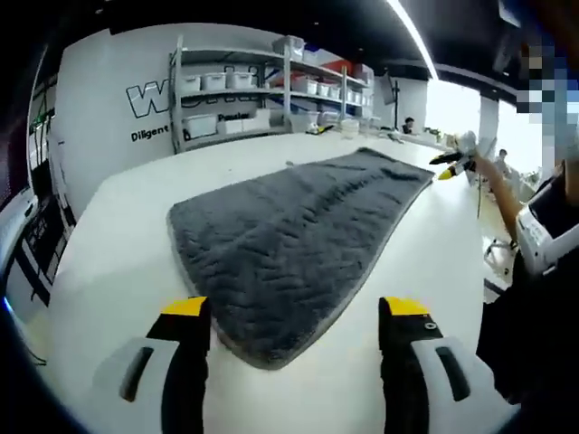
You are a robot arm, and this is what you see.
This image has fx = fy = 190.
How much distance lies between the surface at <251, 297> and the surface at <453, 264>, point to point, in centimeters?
about 25.2 centimeters
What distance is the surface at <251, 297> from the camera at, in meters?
about 0.156 meters
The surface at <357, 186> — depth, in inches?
about 15.2 inches
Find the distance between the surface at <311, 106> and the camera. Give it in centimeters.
about 352.2 centimeters
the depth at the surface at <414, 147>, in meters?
about 1.198 meters
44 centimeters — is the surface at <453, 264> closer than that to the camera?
yes
